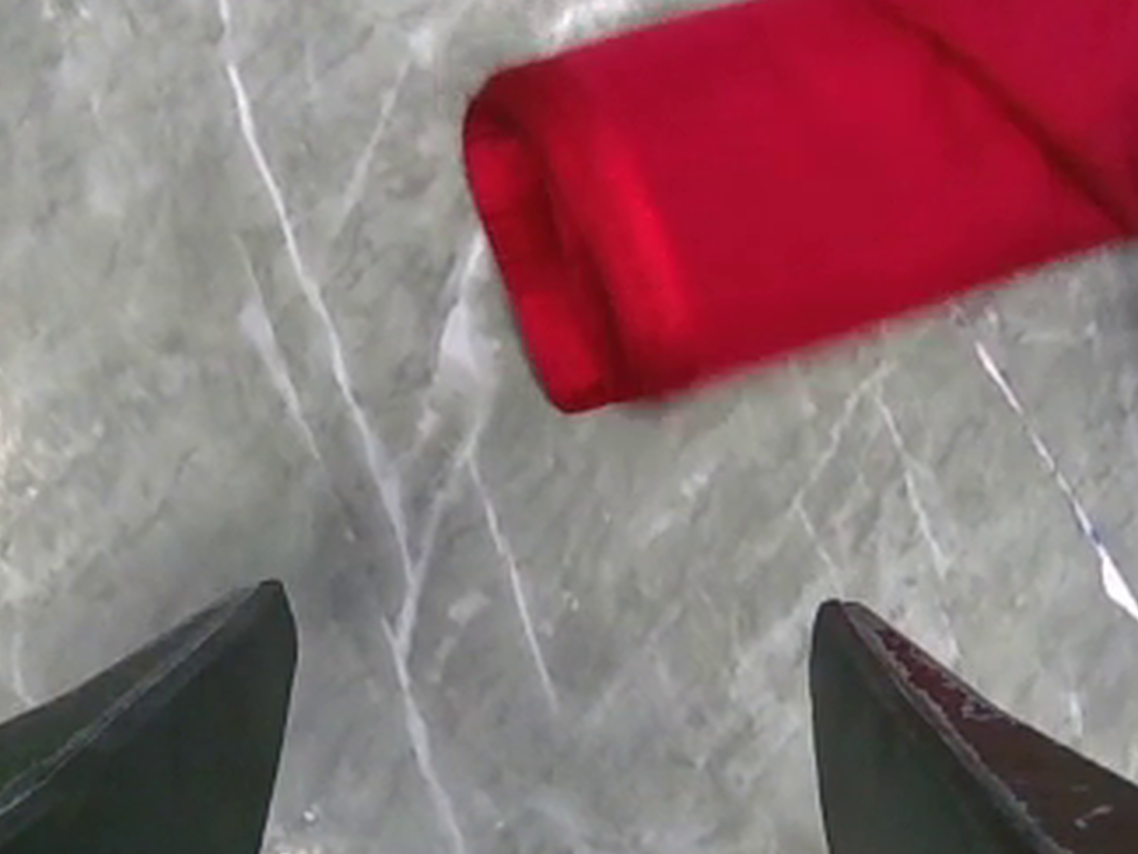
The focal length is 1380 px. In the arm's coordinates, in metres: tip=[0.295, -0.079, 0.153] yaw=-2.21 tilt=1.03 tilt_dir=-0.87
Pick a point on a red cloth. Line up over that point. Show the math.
Red cloth: at (733, 187)
Spot straight below the gripper: (331, 617)
Error right in the image ≈ 0.073 m
Error up in the image ≈ 0.089 m
Image right, in the arm's axes = (cos(yaw), sin(yaw)) = (cos(-2.21), sin(-2.21)) = (-0.597, -0.803)
Image up, in the arm's axes = (-sin(yaw), cos(yaw)) = (0.803, -0.597)
Move = error right · image right + error up · image up = 0.073 · (-0.597, -0.803) + 0.089 · (0.803, -0.597) = (0.028, -0.112) m
Target = tip + move = (0.295, -0.079) + (0.028, -0.112) = (0.323, -0.191) m
Distance to move = √(0.028² + (-0.112)²) = 0.115 m
Already lined up (within 0.02 m)? 0.115 ≥ 0.02, so no
